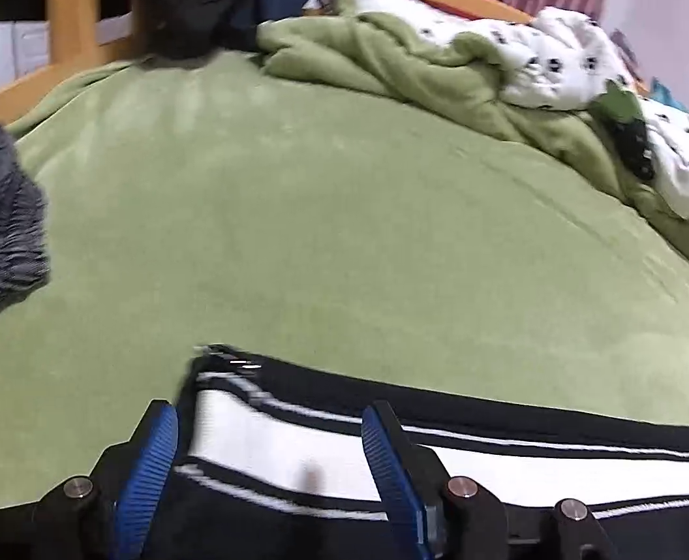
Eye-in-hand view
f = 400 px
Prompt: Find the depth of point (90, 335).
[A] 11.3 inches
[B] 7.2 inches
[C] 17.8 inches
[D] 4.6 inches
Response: [B]

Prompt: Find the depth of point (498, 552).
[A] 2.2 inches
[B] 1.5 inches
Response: [A]

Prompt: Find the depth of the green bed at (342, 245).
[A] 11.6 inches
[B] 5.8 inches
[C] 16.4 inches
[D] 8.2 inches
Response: [A]

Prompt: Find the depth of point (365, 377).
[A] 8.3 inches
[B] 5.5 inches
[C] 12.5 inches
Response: [A]

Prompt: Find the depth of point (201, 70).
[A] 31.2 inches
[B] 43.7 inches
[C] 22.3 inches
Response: [C]

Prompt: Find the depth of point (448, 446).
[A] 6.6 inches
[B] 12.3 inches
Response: [A]

